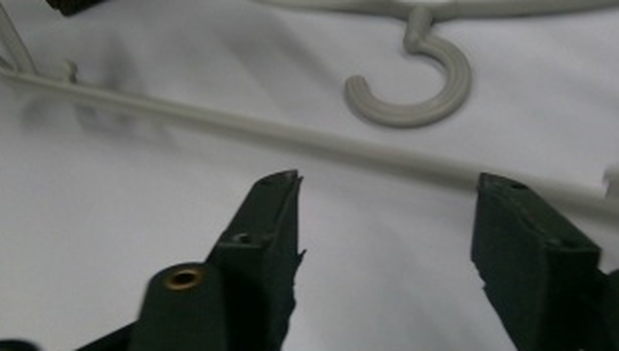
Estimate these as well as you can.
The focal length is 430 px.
How far away does the hook at (455, 78) sit from the point where this was shot? Answer in a sentence.

From the viewpoint of this photo, the hook at (455, 78) is 21 centimeters away.

From this vantage point, how far off is the spot at pixel (362, 173)? Answer in a sentence.

The range from the camera to the spot at pixel (362, 173) is 19 centimeters.

i need the depth for the spot at pixel (560, 100)
Answer in a sentence.

The spot at pixel (560, 100) lies at roughly 19 centimeters from the camera.

